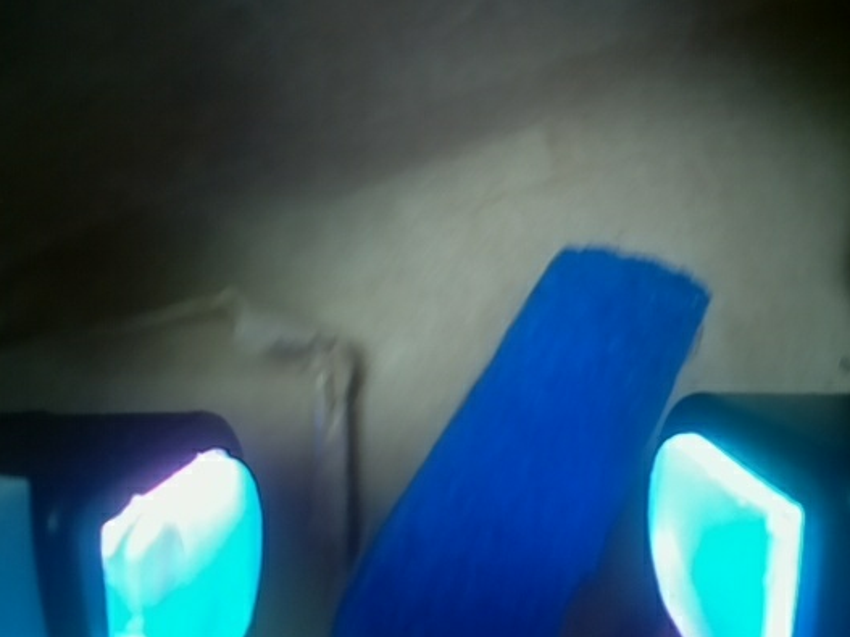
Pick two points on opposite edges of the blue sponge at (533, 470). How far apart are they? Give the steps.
True size ≈ 2.7 cm
Edge pixels: (451, 423), (614, 517)
Size in the image = √((614 - 451)² + (517 - 423)²) = 188 px
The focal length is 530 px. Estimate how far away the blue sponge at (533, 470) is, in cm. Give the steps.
Depth = focal length · true size / size in the image = 530 · 2.7 / 188 = 7.6 cm
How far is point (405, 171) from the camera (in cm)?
10.9
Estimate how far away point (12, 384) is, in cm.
10.5
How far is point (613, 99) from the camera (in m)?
0.107
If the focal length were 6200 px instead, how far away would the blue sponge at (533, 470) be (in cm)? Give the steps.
Depth = focal length · true size / size in the image = 6200 · 2.7 / 188 = 89.0 cm
